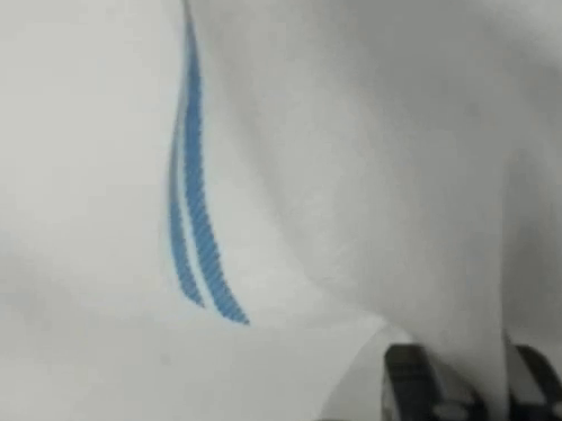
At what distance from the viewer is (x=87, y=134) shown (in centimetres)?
30.9

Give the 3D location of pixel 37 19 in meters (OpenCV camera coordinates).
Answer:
(-0.085, -0.067, 0.300)

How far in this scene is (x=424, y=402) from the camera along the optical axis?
13.6 cm

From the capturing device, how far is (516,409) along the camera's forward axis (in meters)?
0.133

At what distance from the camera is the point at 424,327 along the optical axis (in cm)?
16.6

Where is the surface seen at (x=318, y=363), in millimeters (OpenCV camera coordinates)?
(14, 56, 298)

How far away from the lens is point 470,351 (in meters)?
0.155

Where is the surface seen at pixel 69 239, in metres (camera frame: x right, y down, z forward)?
(-0.084, 0.012, 0.333)

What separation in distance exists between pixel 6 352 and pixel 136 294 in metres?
0.093

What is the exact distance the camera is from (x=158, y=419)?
0.349 meters

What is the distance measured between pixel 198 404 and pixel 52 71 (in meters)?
0.141

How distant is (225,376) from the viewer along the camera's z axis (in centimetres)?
32.1

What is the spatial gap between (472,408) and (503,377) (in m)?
0.014

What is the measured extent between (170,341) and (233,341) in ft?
0.100

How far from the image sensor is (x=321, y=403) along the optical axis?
30.4 cm

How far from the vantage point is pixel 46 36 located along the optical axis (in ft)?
0.989

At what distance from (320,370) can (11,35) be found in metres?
0.165
